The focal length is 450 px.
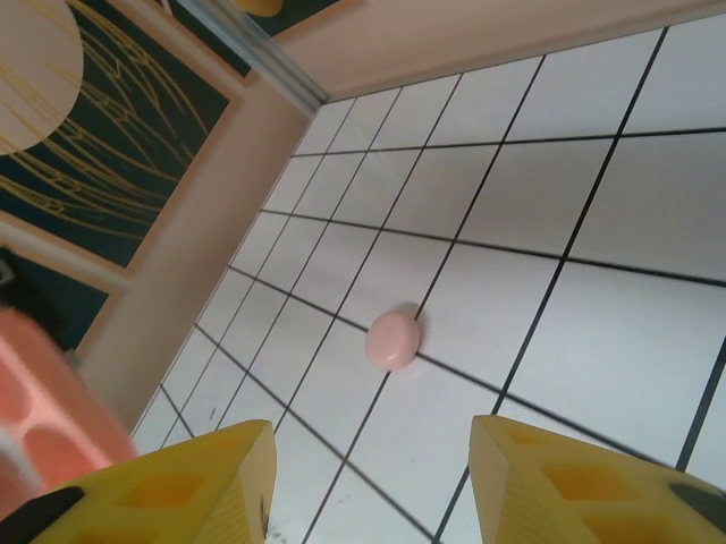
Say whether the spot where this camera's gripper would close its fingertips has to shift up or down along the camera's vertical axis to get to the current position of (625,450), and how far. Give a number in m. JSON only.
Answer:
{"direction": "down", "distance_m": 0.055}

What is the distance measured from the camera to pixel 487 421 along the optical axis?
85 millimetres

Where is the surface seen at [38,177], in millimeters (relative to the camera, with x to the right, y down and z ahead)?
(-429, -132, 586)

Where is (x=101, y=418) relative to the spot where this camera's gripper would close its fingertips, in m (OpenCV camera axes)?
(-0.061, -0.002, 0.008)

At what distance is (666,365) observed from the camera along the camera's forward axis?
23.3 cm

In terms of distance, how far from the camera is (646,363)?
24.0cm

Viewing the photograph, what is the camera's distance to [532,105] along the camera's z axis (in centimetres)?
39.1

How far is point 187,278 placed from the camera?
718mm

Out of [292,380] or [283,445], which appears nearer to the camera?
[283,445]

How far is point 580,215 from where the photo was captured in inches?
12.15

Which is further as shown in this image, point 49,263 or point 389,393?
point 49,263

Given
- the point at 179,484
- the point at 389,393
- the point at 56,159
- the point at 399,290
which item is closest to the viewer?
the point at 179,484

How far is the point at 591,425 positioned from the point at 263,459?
0.724 feet

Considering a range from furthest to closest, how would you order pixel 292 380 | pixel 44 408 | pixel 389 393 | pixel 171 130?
pixel 171 130 > pixel 292 380 > pixel 389 393 > pixel 44 408

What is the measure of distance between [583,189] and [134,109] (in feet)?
1.988

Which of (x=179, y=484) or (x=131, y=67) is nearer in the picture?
(x=179, y=484)

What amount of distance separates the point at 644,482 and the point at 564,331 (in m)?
0.233

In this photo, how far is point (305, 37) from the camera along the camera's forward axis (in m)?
0.646

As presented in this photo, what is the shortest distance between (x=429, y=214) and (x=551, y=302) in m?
0.159

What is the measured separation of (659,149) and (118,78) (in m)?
0.655

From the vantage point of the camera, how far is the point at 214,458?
0.238ft

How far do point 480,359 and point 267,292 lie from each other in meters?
0.324

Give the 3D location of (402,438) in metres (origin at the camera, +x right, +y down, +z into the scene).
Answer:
(0.029, 0.118, 0.326)

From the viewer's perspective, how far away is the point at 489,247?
0.352m

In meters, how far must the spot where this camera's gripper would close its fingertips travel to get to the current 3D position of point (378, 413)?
0.270

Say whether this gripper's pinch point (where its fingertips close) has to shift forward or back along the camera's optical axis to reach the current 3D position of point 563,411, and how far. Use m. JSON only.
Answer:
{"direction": "forward", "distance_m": 0.165}

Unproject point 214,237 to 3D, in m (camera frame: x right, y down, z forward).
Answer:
(-0.242, -0.064, 0.732)
